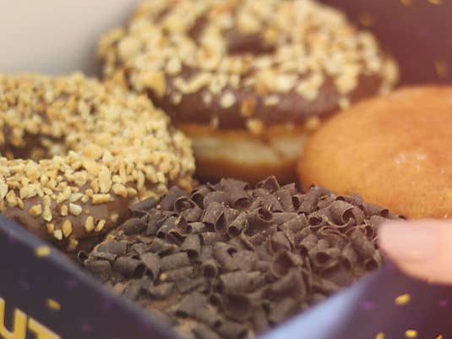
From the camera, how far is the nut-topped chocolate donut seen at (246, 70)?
47.5 centimeters
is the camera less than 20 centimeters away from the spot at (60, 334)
no
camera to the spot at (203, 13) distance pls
50.0 centimeters
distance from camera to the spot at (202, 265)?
36.4 centimeters
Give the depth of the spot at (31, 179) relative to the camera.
40.9 centimeters
